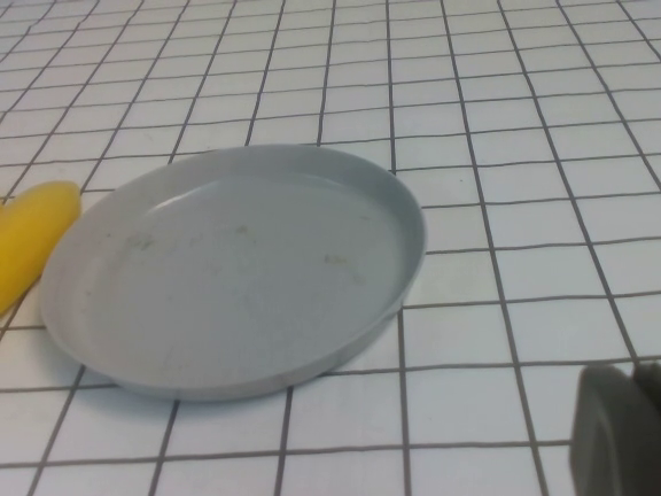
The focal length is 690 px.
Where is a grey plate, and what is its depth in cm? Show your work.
Position in the image: (231, 263)
Edges: (40, 298), (424, 250)
Apparent span = sqrt((424 - 40)**2 + (298 - 250)**2) = 387 px
Physical span ~ 17.7 cm
Distance from the camera = focal length * physical span / apparent span = 690 * 17.7 / 387 = 31.6 cm
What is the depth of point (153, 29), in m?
0.597
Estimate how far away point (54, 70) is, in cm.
54.6
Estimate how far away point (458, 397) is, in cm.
27.2
